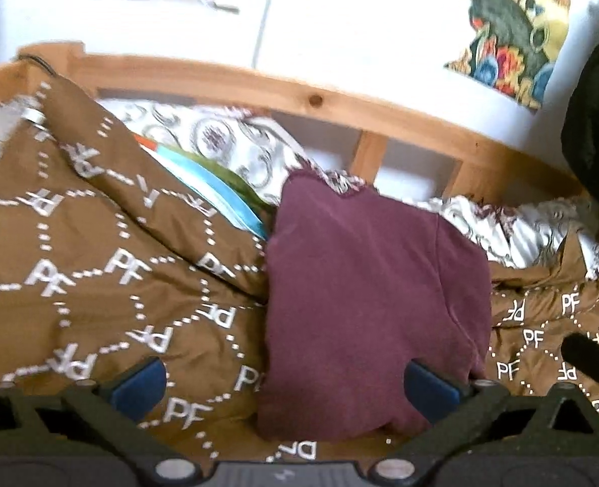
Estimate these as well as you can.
Does the spot at pixel (148, 173) fall at a range of less than 0.1 m from the camera? Reply YES or NO.
=> NO
Taking 0.9 m as the threshold, is the spot at pixel (253, 125) beyond it from the camera? Reply YES or NO.
=> NO
How far is the spot at pixel (573, 147) from me, looking through this camera? Use m. A rough figure will do.
=> 0.41 m
Checking: how far is the spot at pixel (308, 223) from the spot at pixel (140, 57)? Use m. A rough figure will do.
=> 0.39 m
Who is nearer to the camera, the spot at pixel (352, 241) or the spot at pixel (19, 309)?
=> the spot at pixel (19, 309)
depth from camera for the spot at pixel (308, 223)
Use m. A rough figure will do.
=> 0.34 m
Quick sanity check: the spot at pixel (140, 57) more than 0.9 m out from the camera? Reply YES or NO.
=> NO
Work out how far the spot at pixel (352, 241) is from the spot at pixel (573, 147). Use m. A rough figure will do.
=> 0.38 m
